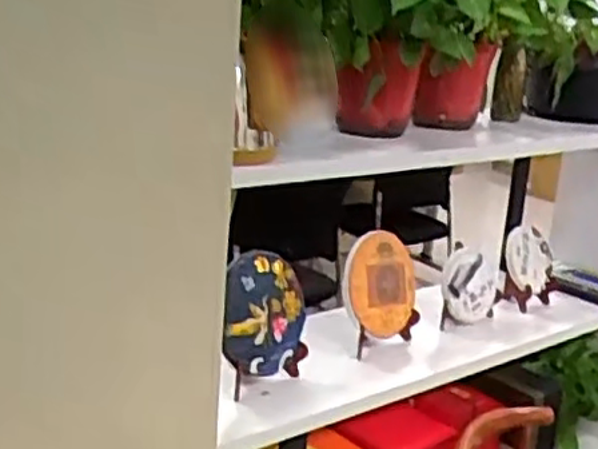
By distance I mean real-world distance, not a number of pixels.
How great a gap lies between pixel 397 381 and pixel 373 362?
6.4 centimetres

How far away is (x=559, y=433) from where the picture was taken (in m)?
1.650

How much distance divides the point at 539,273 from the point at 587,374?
326 mm

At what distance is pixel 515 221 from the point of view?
1.718 m

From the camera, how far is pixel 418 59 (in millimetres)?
1253

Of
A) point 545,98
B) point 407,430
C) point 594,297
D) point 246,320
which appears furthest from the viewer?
point 594,297

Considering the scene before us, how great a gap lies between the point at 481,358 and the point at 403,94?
0.497 meters

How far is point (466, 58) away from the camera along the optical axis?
51.29 inches

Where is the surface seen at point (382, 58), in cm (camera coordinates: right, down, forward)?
(12.6, -25.0, 126.4)

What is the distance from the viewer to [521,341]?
154.7cm

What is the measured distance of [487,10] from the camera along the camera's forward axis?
1.268m

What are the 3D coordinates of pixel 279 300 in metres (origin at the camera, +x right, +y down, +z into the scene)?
(-0.029, 0.114, 1.274)

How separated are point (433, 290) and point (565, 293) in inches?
11.63

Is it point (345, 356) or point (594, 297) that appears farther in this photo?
point (594, 297)

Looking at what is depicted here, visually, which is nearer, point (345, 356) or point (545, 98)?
point (345, 356)

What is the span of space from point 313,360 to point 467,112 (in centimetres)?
51.3

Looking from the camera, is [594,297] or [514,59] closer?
[514,59]

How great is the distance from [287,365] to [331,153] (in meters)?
0.352

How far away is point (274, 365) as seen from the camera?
50.22 inches

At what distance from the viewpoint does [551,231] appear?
1.849 m

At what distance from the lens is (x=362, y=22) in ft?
4.214

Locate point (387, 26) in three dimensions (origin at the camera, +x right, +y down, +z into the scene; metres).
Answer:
(0.133, -0.298, 1.261)

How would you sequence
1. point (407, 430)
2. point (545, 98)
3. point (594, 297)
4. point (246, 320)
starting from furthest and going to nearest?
point (594, 297) > point (545, 98) > point (407, 430) > point (246, 320)
